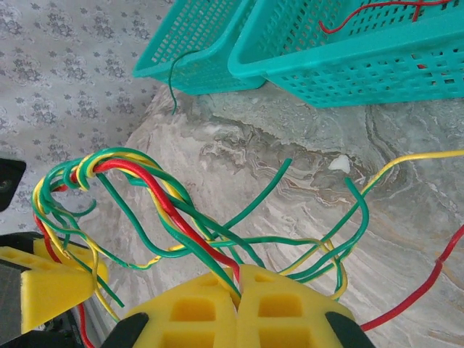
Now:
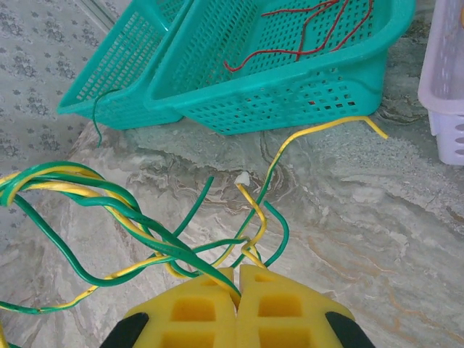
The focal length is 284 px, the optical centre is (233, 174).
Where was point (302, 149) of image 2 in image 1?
[430, 133]
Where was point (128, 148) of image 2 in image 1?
[202, 115]
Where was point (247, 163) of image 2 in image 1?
[347, 144]
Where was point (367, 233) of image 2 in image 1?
out of view
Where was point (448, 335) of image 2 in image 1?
out of view
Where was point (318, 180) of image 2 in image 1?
[455, 178]
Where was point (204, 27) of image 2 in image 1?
out of view
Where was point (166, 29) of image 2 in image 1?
out of view
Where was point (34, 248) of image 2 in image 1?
[112, 209]
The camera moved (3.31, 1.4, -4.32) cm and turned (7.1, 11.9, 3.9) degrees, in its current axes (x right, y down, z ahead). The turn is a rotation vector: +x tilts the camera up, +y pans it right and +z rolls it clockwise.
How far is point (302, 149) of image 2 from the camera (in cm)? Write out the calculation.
In image 1: (430, 133)
Lens distortion: small
Without the rotation = (430, 133) rotated by (-7.1, -11.9, -3.9) degrees = (349, 161)
Shift in x = 349 - 302 = 47 px
Pixels from centre = 349 - 233 = 116 px
Depth = (focal length * move right - pixels from centre * move ahead) / shift = (284 * 3.31 - 116 * (-4.32)) / 47 = (940.04 - (-501.12)) / 47 = 1441.16 / 47 = 30.7 cm
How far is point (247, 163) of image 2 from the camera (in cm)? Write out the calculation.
In image 1: (347, 144)
Lens distortion: small
Without the rotation = (347, 144) rotated by (-7.1, -11.9, -3.9) degrees = (281, 175)
Shift in x = 281 - 247 = 34 px
Pixels from centre = 281 - 233 = 48 px
Depth = (focal length * move right - pixels from centre * move ahead) / shift = (284 * 3.31 - 48 * (-4.32)) / 34 = (940.04 - (-207.36)) / 34 = 1147.4 / 34 = 33.7 cm
